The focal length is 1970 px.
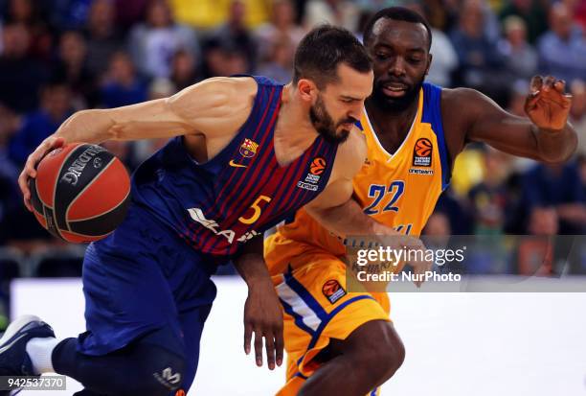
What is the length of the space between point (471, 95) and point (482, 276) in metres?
2.45

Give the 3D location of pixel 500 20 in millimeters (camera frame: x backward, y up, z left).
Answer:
(-23047, 2068, -2421)

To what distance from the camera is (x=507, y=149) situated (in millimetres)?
9586

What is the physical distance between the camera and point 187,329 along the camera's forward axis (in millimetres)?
8844

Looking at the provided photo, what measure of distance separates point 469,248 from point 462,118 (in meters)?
2.23

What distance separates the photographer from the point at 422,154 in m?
9.53

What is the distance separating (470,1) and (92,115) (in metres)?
13.5

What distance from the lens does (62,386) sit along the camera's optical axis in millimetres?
9562

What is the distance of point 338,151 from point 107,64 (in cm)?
1040

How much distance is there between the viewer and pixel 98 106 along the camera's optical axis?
17719 mm

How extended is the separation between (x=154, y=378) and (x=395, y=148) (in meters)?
2.19

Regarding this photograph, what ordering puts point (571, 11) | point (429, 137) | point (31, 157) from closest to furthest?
1. point (31, 157)
2. point (429, 137)
3. point (571, 11)

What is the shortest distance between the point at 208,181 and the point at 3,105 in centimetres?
903

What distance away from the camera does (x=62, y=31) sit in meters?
18.9

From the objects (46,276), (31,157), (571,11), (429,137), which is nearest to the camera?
(31,157)

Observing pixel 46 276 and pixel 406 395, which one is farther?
pixel 46 276

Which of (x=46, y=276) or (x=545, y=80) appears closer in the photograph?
(x=545, y=80)

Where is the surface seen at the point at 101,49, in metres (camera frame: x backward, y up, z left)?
(-19.00, 1.43, 1.84)

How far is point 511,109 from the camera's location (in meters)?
20.4

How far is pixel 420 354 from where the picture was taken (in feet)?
35.1

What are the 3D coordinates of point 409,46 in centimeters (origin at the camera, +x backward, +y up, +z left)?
(-917, 70, -54)

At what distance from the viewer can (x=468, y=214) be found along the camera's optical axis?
17.4 m

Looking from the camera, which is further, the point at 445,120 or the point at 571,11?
the point at 571,11
